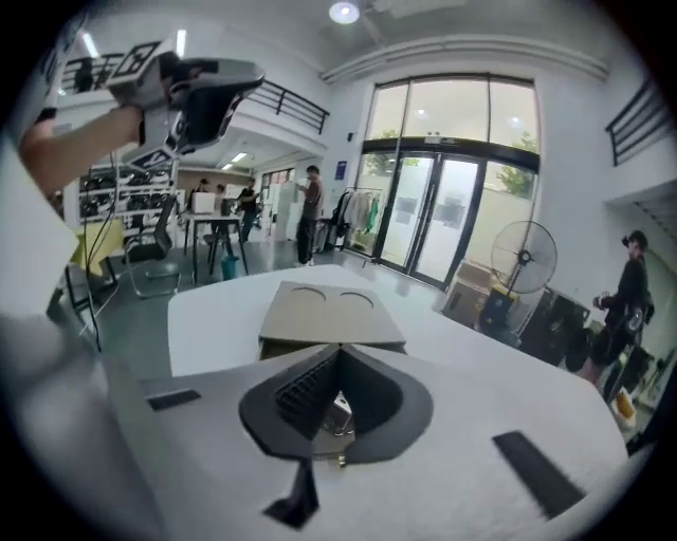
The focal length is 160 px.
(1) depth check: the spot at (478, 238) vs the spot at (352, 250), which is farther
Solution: The spot at (352, 250) is further.
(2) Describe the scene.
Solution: A gripper with dark fingers is held over a white table with a cardboard box on it, inside a bright, high-ceilinged workspace. Several people stand in the background near tables and equipment, and tall glass doors let in daylight. Another handheld device is raised at the upper left.
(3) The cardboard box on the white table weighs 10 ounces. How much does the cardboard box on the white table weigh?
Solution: 10 ounces
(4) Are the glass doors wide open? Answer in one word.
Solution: No
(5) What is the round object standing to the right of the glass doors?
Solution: A large fan
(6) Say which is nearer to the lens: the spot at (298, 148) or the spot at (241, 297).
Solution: the spot at (241, 297)
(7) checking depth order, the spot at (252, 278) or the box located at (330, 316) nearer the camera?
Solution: The box located at (330, 316), I think.
